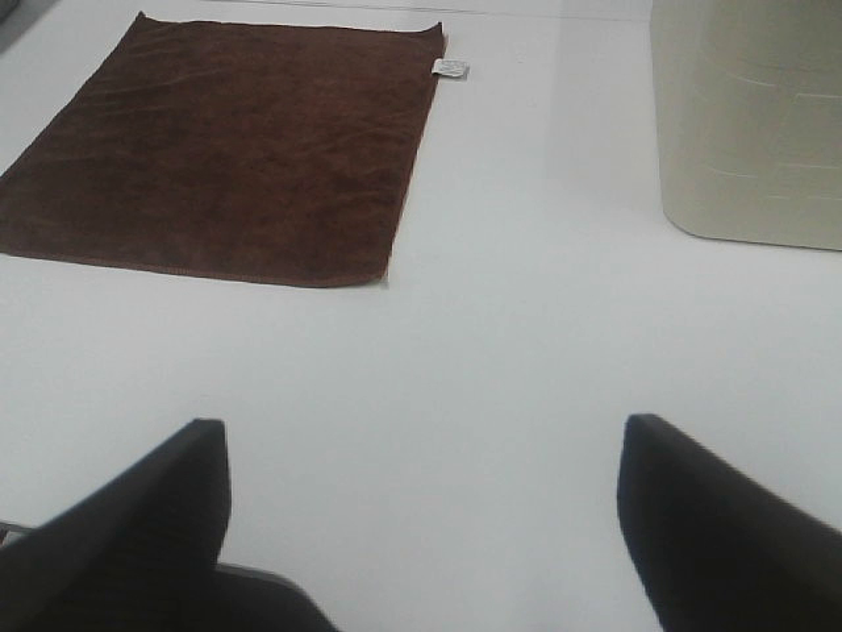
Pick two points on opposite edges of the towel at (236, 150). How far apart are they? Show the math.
Actual size ≈ 31.4 cm
Endpoints: (30, 144), (415, 156)
Size in pixels = √((415 - 30)² + (156 - 144)²) = 385 px
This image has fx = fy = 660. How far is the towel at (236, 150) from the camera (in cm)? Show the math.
Depth = focal length × actual size / size in pixels = 660 × 31.4 / 385 = 53.8 cm
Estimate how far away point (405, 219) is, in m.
0.482
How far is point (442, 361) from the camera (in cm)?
40.7
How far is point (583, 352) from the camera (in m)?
0.408
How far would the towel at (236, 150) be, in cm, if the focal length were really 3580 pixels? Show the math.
Depth = focal length × actual size / size in pixels = 3580 × 31.4 / 385 = 292.0 cm
